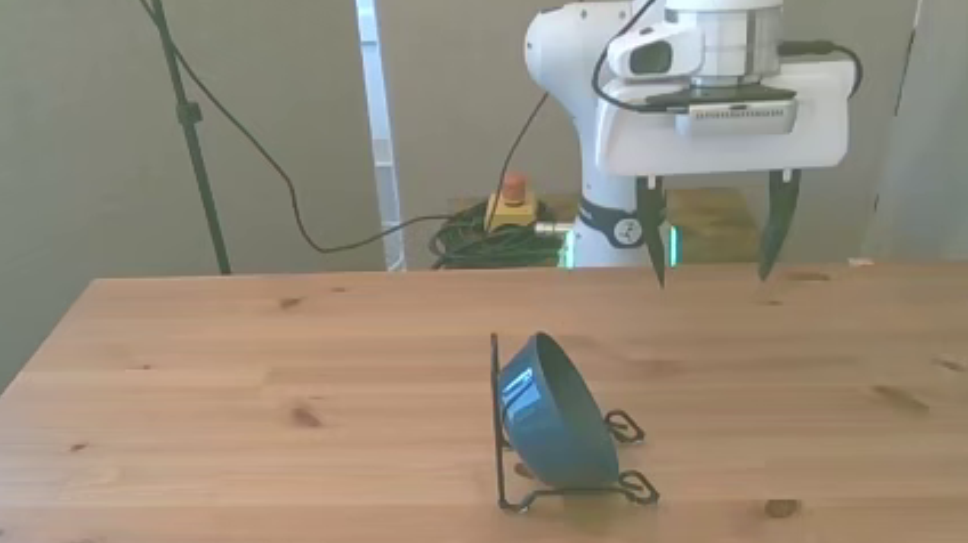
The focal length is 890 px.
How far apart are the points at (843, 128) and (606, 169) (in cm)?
18.3
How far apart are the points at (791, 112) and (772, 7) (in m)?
0.080
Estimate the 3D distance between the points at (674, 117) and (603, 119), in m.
0.055
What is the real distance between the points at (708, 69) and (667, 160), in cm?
8.0
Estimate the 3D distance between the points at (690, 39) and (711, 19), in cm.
1.9
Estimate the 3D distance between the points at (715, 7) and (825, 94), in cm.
11.5
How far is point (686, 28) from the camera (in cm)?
64.7
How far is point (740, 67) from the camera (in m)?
0.645
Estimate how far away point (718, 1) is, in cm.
62.9
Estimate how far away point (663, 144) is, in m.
0.697
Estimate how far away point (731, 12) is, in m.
0.642
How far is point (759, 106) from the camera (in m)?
0.684
